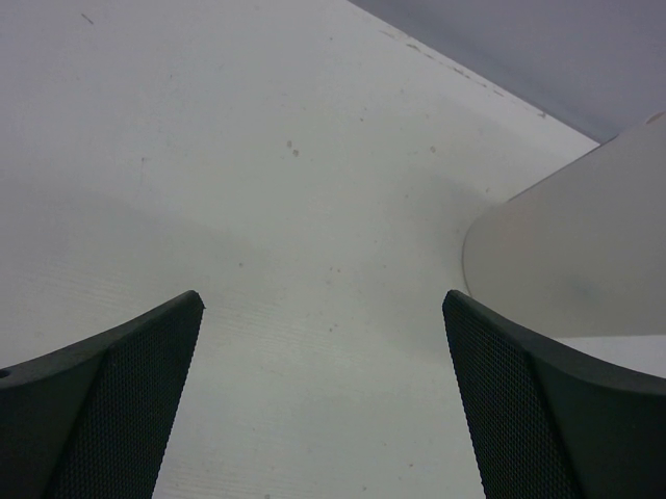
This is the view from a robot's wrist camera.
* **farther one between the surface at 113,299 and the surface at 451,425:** the surface at 451,425
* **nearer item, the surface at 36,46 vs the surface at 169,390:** the surface at 169,390
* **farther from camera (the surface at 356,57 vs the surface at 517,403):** the surface at 356,57
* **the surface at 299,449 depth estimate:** 33.2 centimeters
